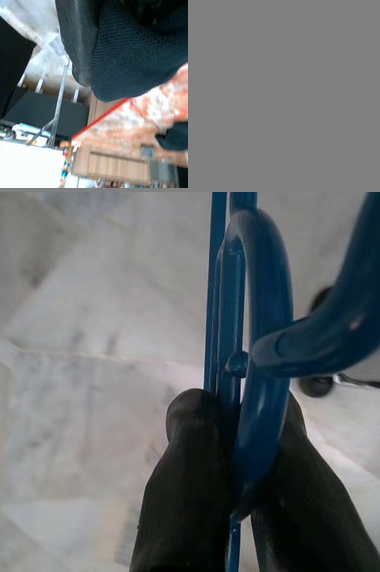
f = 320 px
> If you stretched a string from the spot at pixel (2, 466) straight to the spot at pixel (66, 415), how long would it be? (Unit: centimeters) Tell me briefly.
21.3 centimeters
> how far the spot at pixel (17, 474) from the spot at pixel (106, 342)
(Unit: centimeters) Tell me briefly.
Just about 37.7 centimeters.
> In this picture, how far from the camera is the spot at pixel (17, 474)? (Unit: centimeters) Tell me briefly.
Around 71.5 centimeters.
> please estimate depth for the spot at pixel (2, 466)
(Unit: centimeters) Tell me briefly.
71.5 centimeters, roughly.
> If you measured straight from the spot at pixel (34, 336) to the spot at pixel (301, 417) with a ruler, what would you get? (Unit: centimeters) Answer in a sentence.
The distance is about 66.3 centimeters.
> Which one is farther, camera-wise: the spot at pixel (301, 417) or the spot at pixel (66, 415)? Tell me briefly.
Probably the spot at pixel (66, 415).
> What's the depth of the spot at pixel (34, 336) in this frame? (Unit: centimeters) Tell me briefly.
Somewhere near 63.8 centimeters.
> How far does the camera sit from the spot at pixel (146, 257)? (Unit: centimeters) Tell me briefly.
Depth: 58.4 centimeters.
